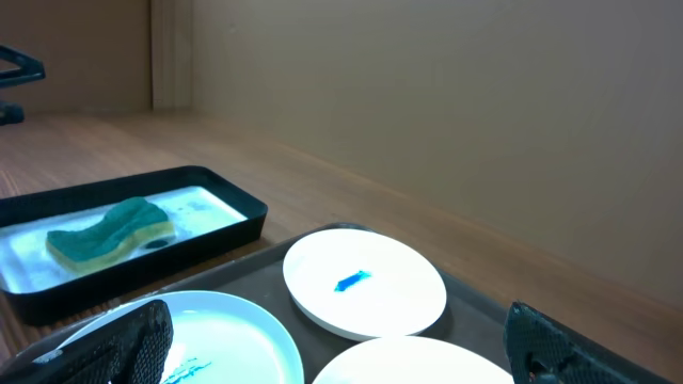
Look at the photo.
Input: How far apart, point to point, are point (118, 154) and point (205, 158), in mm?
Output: Approx. 149 mm.
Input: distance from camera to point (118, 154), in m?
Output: Approx. 0.630 m.
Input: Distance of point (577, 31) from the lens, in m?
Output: Approx. 0.478 m.
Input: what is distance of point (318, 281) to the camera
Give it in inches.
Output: Approx. 15.6 in.
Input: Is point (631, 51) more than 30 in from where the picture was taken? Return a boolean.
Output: False
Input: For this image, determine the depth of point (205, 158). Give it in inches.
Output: Approx. 27.0 in.
